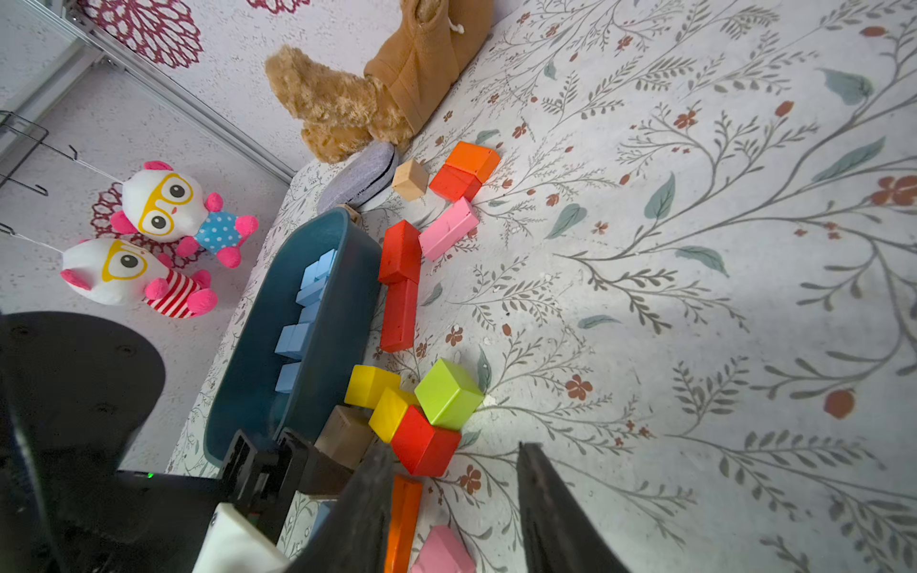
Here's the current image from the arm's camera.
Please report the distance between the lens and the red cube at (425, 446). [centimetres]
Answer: 20.2 cm
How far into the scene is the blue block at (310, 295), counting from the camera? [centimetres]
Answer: 38.5 cm
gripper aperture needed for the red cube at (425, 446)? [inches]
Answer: 1.6 in
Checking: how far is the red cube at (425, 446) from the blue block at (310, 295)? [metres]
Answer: 0.253 m
